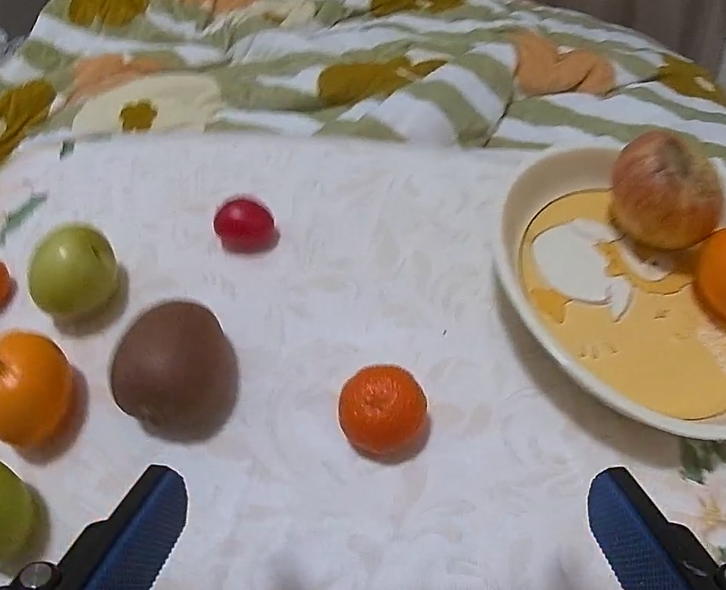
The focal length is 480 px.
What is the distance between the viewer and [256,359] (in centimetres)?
22.8

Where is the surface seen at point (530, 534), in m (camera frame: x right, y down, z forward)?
(0.068, 0.097, 0.170)

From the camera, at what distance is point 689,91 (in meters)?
0.748

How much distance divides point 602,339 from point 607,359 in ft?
0.040

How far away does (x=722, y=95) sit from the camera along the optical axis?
0.783 meters

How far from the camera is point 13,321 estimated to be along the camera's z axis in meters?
0.252

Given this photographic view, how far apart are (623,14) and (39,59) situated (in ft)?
5.054

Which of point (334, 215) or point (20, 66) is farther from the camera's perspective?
point (20, 66)

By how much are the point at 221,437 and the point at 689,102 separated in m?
0.967

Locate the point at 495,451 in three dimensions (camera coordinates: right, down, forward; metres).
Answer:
(0.057, 0.067, 0.194)

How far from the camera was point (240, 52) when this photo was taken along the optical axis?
83.4 cm

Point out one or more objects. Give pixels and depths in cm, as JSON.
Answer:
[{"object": "white floral tablecloth", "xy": [422, 545], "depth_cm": 17.1}, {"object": "green-striped floral quilt", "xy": [303, 62], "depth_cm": 74.8}, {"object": "reddish apple", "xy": [668, 189], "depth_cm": 21.1}]

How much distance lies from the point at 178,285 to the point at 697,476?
0.292 metres

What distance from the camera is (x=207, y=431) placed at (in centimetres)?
20.6

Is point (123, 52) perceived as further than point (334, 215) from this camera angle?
Yes

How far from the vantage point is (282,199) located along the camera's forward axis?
0.977 ft

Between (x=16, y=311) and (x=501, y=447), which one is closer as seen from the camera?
(x=501, y=447)

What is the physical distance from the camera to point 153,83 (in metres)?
0.716
